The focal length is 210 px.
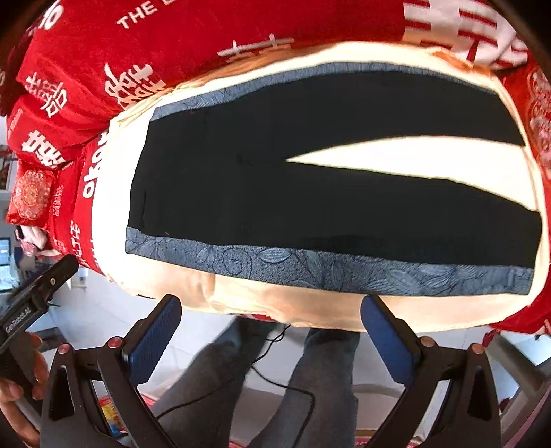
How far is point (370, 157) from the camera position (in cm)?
27.4

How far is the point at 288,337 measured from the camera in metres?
0.824

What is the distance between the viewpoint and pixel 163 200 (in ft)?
1.196

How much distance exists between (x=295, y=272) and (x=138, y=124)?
0.569 m

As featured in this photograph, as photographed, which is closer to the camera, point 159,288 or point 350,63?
point 350,63

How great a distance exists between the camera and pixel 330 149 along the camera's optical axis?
0.959 feet

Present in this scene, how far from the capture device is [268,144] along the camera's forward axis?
0.318 meters

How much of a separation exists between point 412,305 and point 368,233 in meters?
0.123

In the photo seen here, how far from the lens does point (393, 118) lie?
262 millimetres

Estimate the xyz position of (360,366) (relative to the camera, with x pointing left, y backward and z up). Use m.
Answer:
(-0.373, -0.719, -0.609)

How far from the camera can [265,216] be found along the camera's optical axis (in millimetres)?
300

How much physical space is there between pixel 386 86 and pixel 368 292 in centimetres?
32.5

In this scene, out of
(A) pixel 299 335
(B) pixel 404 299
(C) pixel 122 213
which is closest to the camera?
(B) pixel 404 299

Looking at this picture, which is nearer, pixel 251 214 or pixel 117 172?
pixel 251 214

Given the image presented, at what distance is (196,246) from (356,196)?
0.839ft

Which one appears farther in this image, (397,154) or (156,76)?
(156,76)

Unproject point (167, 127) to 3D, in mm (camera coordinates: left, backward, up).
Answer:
(241, -401, 220)

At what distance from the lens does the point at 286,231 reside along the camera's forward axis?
0.943 feet

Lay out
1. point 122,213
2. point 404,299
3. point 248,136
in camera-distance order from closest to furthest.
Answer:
point 404,299, point 248,136, point 122,213

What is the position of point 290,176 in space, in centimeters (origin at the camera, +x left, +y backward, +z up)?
(-2.2, -29.9, 6.7)

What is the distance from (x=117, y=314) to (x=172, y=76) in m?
1.663

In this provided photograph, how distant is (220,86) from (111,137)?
42.0cm

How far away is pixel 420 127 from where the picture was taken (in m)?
0.248
